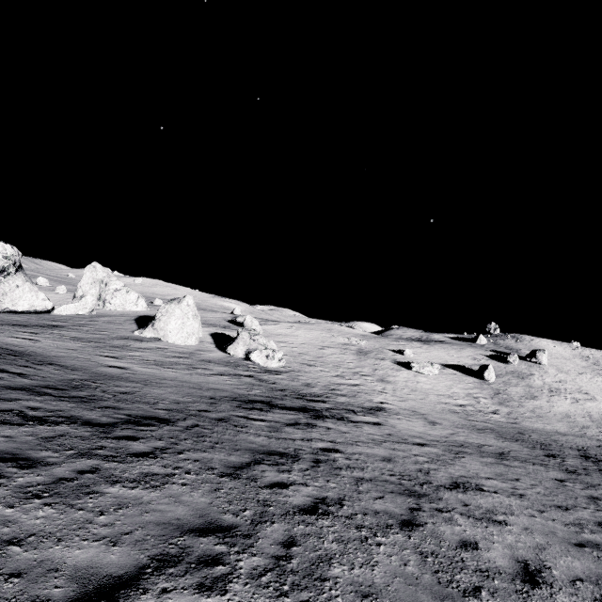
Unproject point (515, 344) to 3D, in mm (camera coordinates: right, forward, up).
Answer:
(47798, 66938, -9727)

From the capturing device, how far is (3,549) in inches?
146

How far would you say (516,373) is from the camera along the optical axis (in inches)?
1699

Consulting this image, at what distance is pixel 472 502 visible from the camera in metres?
8.42

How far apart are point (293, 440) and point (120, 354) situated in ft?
49.0

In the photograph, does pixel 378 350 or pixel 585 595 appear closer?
pixel 585 595

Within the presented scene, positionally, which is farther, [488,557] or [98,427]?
[98,427]

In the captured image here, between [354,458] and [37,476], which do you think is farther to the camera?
[354,458]

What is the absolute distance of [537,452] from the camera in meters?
17.0

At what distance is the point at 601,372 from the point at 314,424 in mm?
63589

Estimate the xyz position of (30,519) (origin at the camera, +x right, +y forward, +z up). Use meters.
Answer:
(-3.87, 4.31, -3.13)

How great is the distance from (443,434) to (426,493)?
10045mm

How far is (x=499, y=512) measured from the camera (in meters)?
8.16

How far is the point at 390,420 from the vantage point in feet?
57.9

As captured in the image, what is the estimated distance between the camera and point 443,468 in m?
10.9

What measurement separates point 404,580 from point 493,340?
79.1 metres

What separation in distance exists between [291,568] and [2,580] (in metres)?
3.48

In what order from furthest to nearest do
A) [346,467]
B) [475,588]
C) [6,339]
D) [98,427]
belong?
[6,339], [346,467], [98,427], [475,588]

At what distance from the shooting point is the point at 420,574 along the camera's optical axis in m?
5.01

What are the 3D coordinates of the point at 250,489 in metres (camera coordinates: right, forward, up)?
(-1.10, 6.59, -4.13)

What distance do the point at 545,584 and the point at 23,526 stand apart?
28.1 feet

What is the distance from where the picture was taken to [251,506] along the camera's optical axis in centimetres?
593

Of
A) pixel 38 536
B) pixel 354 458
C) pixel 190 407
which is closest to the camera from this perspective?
pixel 38 536
